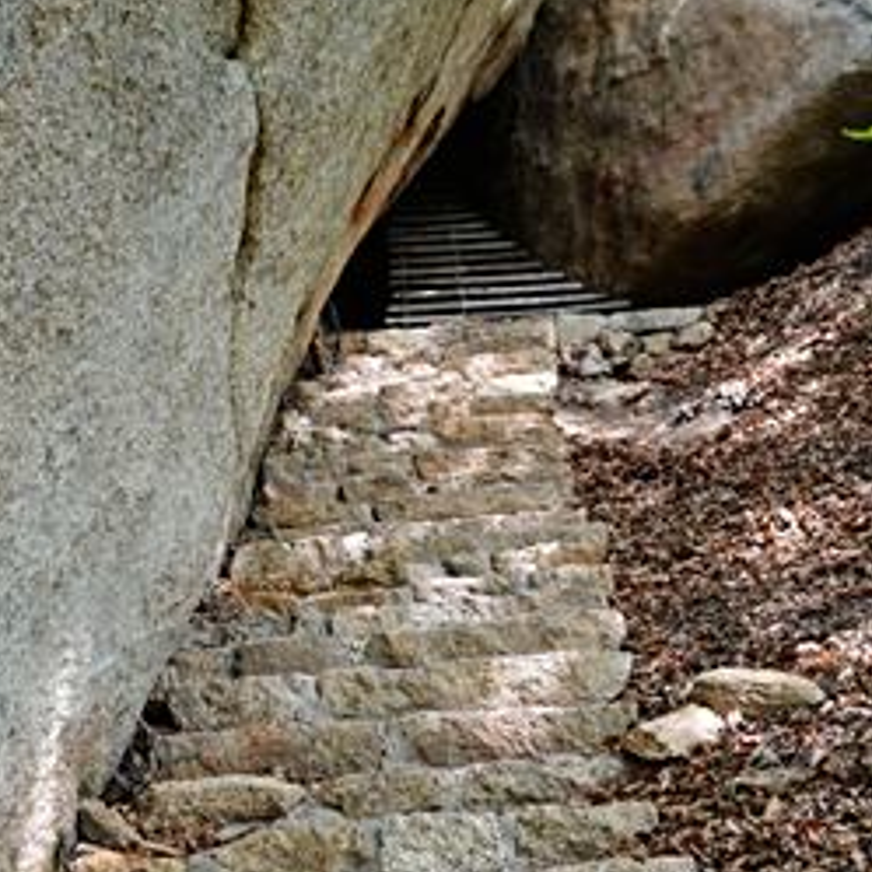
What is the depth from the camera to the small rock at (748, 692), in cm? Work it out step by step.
Opposite edges: (688, 688), (826, 699)
Actual span parallel to the image plane ~ 35.1 cm
Apparent span = sqrt((826 - 688)**2 + (699 - 688)**2) = 138 px
Focal length ~ 1550 px
Distance = focal length * actual span / apparent span = 1550 * 35.1 / 138 = 394.2 cm
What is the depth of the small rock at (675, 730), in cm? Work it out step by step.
Opposite edges: (628, 753), (724, 717)
Actual span parallel to the image plane ~ 25.9 cm
Apparent span = sqrt((724 - 628)**2 + (753 - 717)**2) = 103 px
Distance = focal length * actual span / apparent span = 1550 * 25.9 / 103 = 389.8 cm
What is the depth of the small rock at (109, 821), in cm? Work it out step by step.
Opposite edges: (77, 818), (142, 840)
Actual span parallel to the image plane ~ 17.1 cm
Apparent span = sqrt((142 - 77)**2 + (840 - 818)**2) = 69 px
Distance = focal length * actual span / apparent span = 1550 * 17.1 / 69 = 384.1 cm
